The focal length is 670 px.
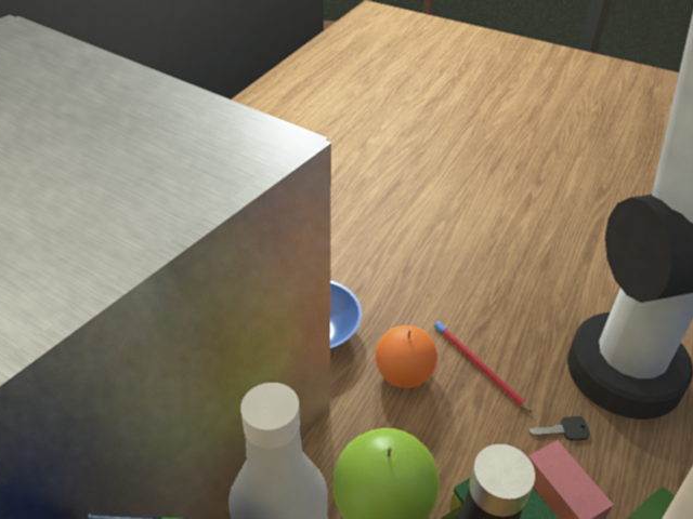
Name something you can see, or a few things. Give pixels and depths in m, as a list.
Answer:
- pencil (482, 367): 0.663 m
- key (566, 428): 0.613 m

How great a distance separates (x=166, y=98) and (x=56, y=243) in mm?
159

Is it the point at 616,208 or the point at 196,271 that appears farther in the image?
the point at 616,208

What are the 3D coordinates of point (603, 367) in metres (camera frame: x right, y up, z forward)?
(0.246, -0.103, 0.628)

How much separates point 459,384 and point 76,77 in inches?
16.81

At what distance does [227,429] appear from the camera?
0.479 m

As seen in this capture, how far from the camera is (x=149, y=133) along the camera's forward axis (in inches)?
17.49

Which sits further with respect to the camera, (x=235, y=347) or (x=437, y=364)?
(x=437, y=364)

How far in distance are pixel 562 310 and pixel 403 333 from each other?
0.696ft

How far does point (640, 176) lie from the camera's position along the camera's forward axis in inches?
36.75

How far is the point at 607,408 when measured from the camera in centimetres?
62.6

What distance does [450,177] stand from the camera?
3.018 ft

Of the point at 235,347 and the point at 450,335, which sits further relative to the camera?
the point at 450,335

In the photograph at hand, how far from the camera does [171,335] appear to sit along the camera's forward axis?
14.93 inches

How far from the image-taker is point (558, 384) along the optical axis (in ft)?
2.152

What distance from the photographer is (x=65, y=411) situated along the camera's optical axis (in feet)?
1.090

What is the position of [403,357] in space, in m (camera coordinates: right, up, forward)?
(0.053, -0.090, 0.616)

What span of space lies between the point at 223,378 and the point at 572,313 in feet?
1.429
